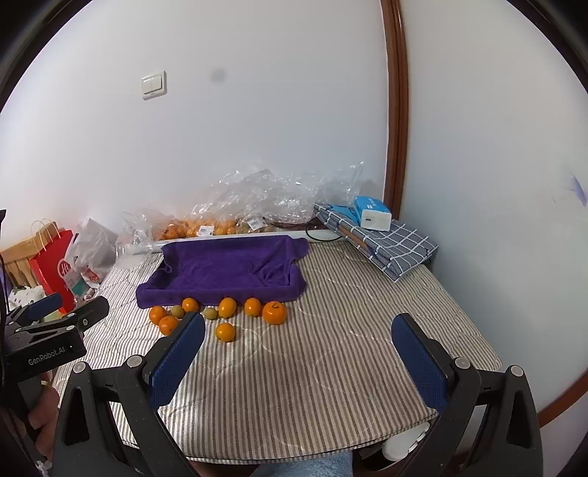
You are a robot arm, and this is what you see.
(1) Which has the larger depth value, the purple towel-lined tray at pixel (224,268) or the spot at (250,407)?
Solution: purple towel-lined tray at pixel (224,268)
(2) depth from camera for the spot at (372,106)
I need it in centimeters. Roughly is fine.
Solution: 63
(3) Distance of the spot at (410,191) from the lens? I need it in centimeters. Roughly is fine.
Solution: 69
(4) Of the spot at (439,276) and the spot at (167,267), which sits deeper in the scene?
Solution: spot at (439,276)
(5) quick q: the spot at (145,246) under 120 cm from the cam? Reply YES or NO.
Solution: YES.
